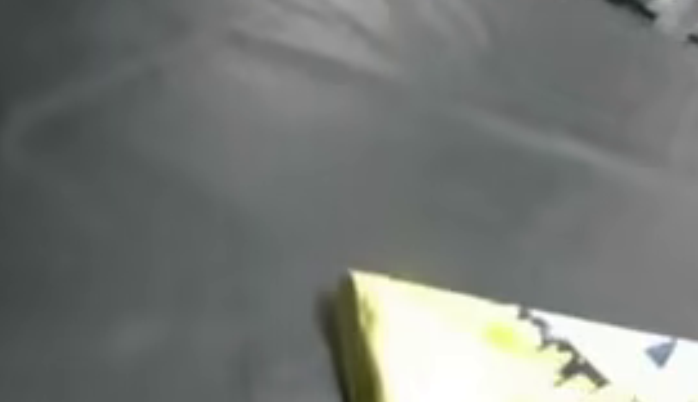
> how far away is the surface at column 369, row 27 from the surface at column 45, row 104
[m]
0.195m
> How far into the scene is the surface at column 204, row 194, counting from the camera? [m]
0.326m
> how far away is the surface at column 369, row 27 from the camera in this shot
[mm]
460mm
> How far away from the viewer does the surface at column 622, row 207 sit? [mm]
452mm
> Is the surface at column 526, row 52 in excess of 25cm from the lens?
yep
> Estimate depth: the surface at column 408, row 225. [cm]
36.6cm
